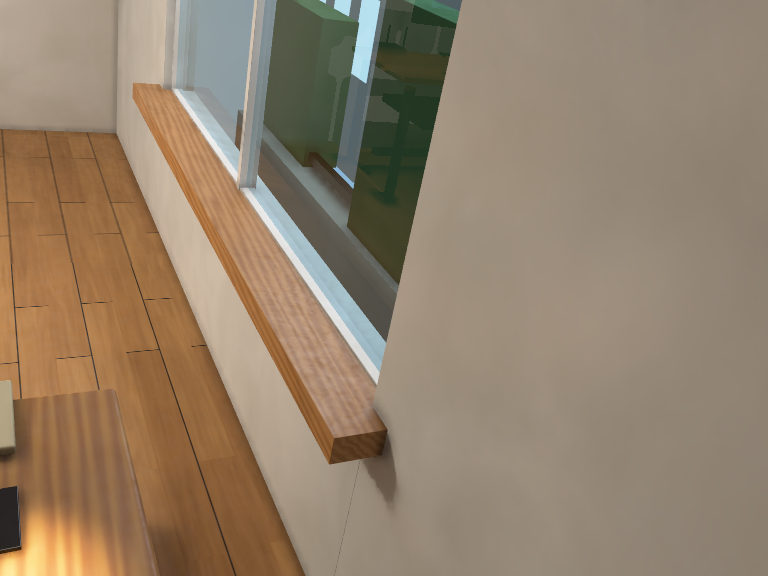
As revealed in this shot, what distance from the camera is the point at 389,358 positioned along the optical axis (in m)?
1.48

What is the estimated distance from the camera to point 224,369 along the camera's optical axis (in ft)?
8.68

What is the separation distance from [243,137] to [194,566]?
130.5 centimetres

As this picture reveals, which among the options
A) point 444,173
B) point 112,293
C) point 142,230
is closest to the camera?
point 444,173

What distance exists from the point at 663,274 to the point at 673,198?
0.09m

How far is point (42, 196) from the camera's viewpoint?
3739 mm

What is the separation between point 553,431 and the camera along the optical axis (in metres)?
1.04

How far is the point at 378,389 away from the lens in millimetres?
1535

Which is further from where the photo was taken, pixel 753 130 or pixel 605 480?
pixel 605 480

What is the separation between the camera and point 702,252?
31.56 inches

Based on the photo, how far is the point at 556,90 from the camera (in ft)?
3.27

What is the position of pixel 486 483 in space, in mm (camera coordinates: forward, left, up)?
(1199, -167, -319)

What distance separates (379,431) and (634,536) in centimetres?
66.7

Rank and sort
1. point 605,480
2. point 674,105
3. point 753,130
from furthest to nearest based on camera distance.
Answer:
point 605,480
point 674,105
point 753,130

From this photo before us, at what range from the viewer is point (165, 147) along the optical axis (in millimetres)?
2766

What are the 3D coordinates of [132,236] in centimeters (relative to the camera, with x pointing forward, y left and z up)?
(354.0, 121.3, 24.8)

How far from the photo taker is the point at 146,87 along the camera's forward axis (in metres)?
3.31

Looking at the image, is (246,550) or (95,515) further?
(246,550)

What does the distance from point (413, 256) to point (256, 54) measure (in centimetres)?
119.7

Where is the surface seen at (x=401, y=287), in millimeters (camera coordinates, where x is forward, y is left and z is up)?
(1420, -34, 1)

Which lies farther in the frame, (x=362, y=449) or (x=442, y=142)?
(x=362, y=449)

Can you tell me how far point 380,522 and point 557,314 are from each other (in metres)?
0.76

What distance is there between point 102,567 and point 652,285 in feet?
2.69
